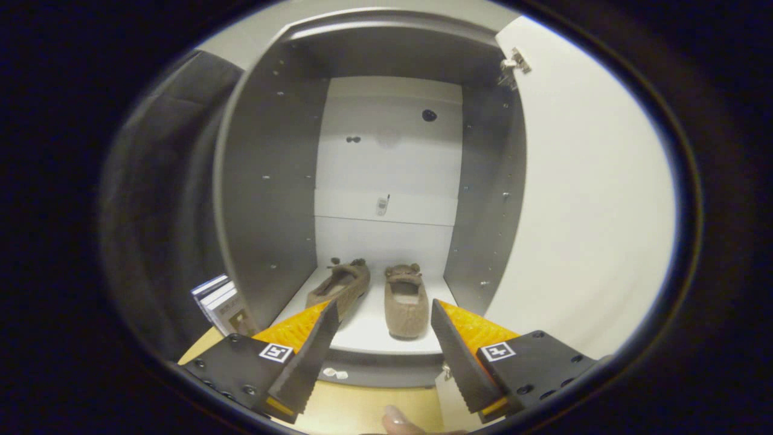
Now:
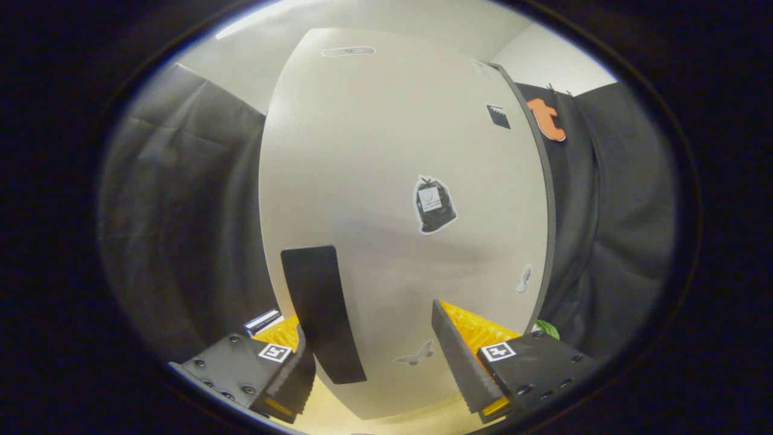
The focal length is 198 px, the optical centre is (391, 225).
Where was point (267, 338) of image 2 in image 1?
on the gripper
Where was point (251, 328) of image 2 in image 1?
[198, 294]
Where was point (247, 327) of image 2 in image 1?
[195, 293]
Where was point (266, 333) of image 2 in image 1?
on the gripper
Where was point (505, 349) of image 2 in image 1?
on the gripper
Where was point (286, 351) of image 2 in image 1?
on the gripper
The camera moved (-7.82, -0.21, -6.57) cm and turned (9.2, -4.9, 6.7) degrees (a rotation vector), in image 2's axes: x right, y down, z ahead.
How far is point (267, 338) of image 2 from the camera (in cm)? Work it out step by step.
Match in image 1: it moves with the camera, so can't triangulate
Depth ~ 7.8 cm
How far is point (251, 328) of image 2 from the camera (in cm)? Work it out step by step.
Match in image 1: (198, 294)
Lens distortion: too large to triangulate
Depth ~ 34.3 cm
